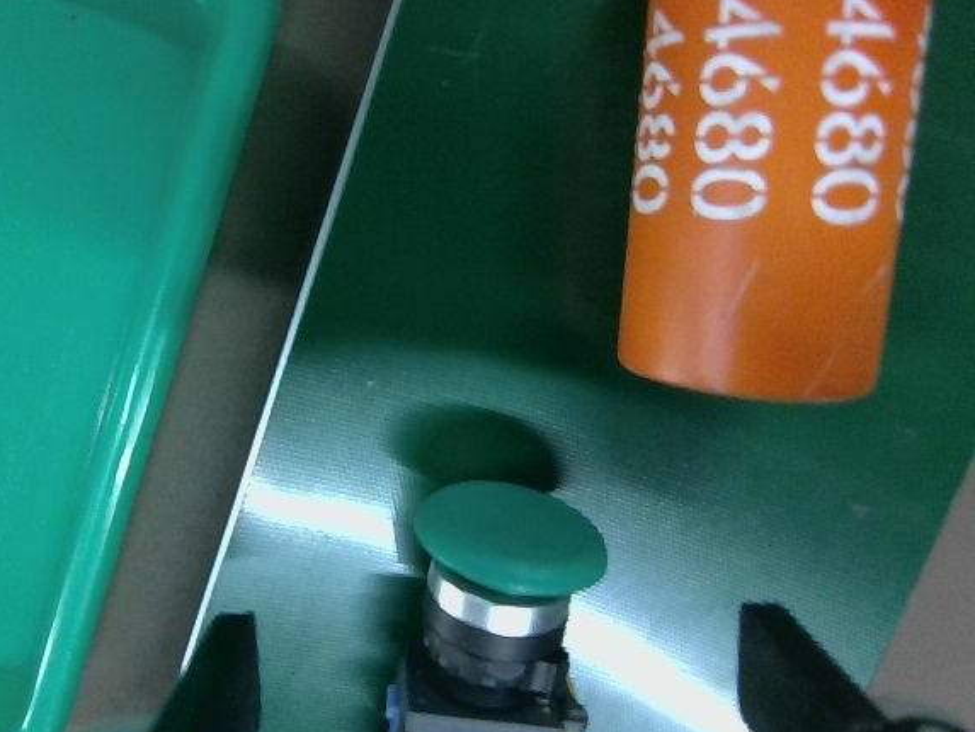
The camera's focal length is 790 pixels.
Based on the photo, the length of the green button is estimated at 4 cm.
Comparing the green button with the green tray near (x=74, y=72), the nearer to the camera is the green button.
